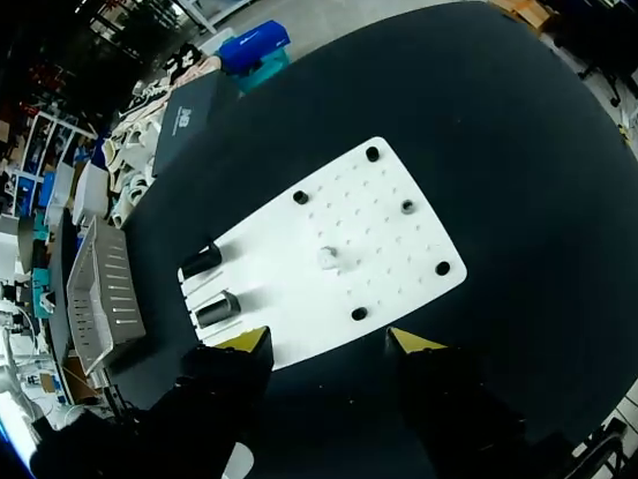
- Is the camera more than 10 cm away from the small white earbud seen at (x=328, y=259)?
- Yep.
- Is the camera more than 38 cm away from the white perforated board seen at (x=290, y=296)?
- Nope.
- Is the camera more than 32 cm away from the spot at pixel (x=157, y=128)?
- Yep.
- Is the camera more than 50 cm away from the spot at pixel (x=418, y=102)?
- Nope.
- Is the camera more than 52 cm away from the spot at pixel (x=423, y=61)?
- Nope.
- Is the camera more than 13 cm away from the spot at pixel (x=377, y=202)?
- Yep.
